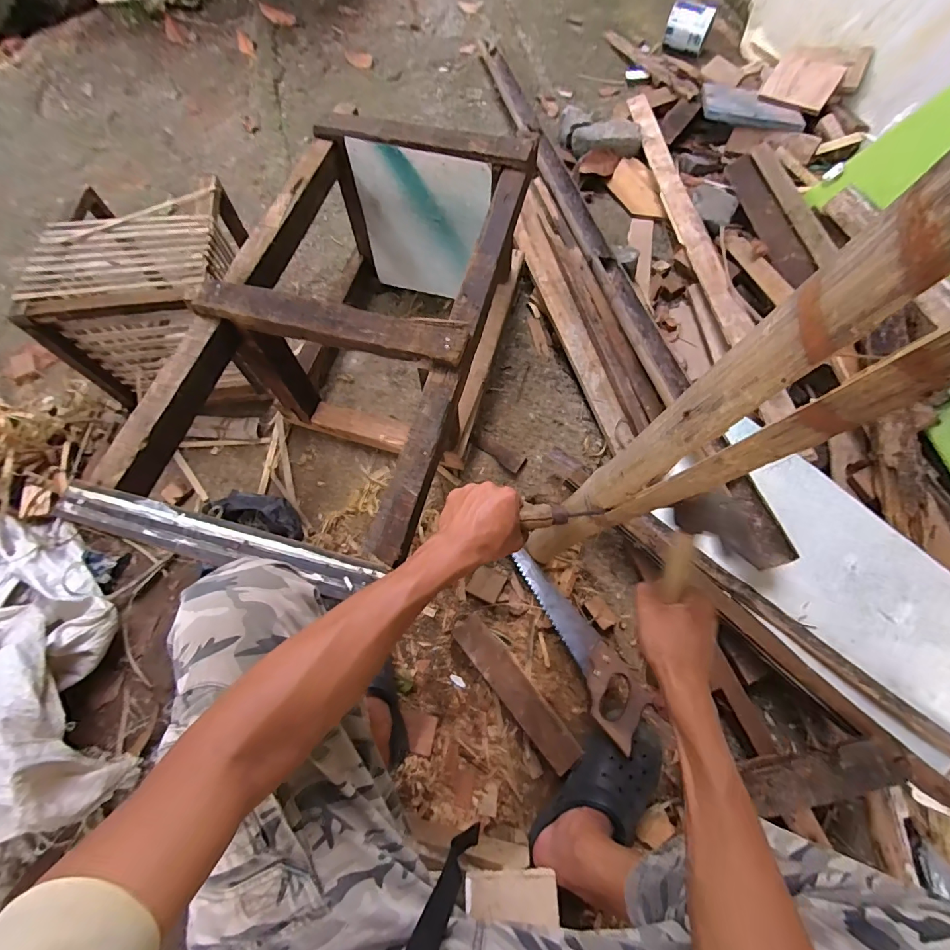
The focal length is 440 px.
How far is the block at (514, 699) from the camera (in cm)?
76.9
